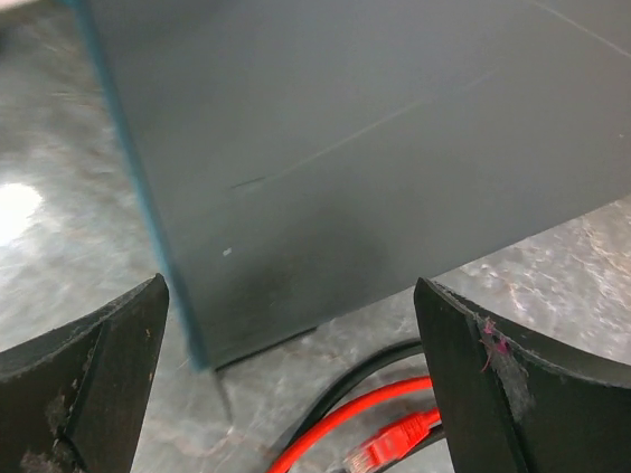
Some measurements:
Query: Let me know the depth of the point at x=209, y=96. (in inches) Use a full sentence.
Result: From the viewpoint of this photo, the point at x=209, y=96 is 5.9 inches away.
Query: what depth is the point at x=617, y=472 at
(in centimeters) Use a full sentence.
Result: The point at x=617, y=472 lies at roughly 6.3 centimeters from the camera.
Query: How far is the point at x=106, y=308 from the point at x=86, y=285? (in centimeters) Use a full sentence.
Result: The point at x=106, y=308 and the point at x=86, y=285 are 7.5 centimeters apart.
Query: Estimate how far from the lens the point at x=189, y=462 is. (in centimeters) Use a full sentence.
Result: The z-distance from the camera to the point at x=189, y=462 is 19.0 centimeters.
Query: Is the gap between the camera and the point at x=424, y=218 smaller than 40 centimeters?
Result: yes
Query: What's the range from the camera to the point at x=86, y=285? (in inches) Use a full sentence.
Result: From the lens, the point at x=86, y=285 is about 6.9 inches away.
